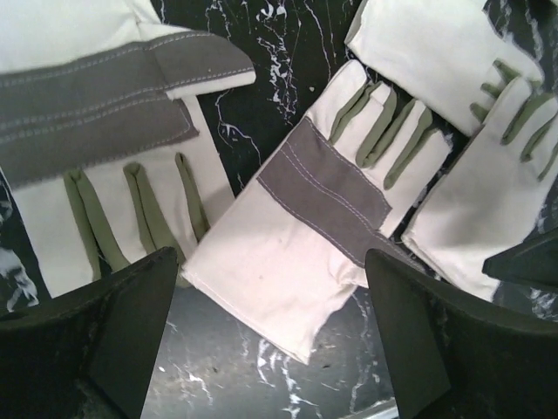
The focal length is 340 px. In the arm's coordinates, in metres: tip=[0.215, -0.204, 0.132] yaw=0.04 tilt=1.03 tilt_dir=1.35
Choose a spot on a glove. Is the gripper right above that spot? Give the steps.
Glove: pixel (280, 262)
Spot straight below the gripper: (216, 253)
Error right in the image ≈ 0.051 m
Error up in the image ≈ -0.006 m
Image right, in the arm's axes = (cos(yaw), sin(yaw)) = (cos(0.04), sin(0.04)) = (0.999, 0.040)
Image up, in the arm's axes = (-sin(yaw), cos(yaw)) = (-0.040, 0.999)
Move = error right × image right + error up × image up = 0.051 × (0.999, 0.040) + (-0.006) × (-0.040, 0.999) = (0.051, -0.004) m
New position = tip + move = (0.215, -0.204) + (0.051, -0.004) = (0.266, -0.208) m
Length of the move = √(0.051² + (-0.004)²) = 0.051 m
Lined up (within 0.02 m)? 0.051 ≥ 0.02, so no
